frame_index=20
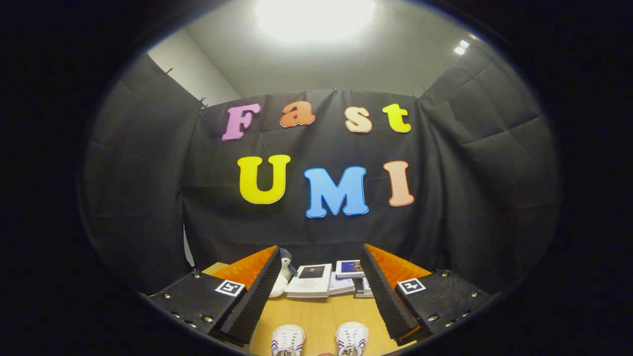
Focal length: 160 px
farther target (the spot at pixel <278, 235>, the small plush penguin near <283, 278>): spot at pixel <278, 235>
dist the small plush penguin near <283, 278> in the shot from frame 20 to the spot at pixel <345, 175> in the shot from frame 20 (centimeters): 68.3
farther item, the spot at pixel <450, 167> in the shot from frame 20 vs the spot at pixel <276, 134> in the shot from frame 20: spot at pixel <276, 134> in the shot from frame 20
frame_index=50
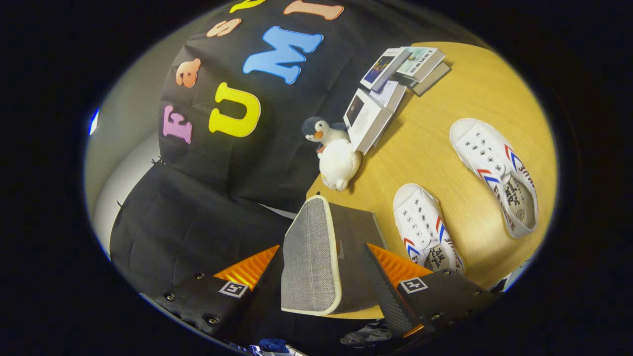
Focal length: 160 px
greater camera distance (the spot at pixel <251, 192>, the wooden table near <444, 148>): spot at pixel <251, 192>
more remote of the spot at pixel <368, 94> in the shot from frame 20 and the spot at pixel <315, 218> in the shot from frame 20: spot at pixel <368, 94> in the shot from frame 20
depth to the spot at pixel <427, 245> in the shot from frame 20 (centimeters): 74.2
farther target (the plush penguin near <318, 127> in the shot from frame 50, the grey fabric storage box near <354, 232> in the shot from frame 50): plush penguin
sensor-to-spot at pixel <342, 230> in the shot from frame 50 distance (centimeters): 28.5
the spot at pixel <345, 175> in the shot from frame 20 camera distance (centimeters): 90.8
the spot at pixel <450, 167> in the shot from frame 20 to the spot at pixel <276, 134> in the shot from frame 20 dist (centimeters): 108.3
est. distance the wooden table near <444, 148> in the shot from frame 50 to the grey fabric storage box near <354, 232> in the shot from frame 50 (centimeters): 27.1
